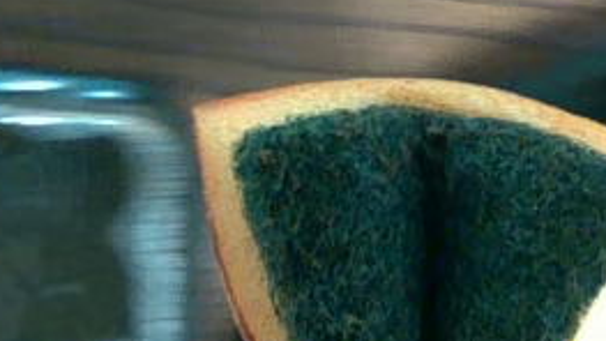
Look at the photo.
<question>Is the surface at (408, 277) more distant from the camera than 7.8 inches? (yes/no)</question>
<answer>No.</answer>
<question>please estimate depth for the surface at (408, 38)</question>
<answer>23.9 centimetres.</answer>
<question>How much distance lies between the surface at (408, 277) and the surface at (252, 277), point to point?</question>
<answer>1.8 centimetres.</answer>
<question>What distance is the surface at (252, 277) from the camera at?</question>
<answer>8.8 centimetres.</answer>
